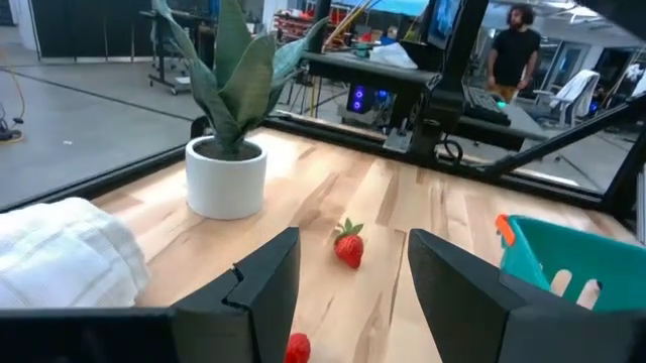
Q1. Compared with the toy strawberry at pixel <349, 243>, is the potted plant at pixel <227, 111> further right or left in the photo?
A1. left

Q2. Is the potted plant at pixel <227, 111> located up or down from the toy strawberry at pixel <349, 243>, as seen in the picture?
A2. up

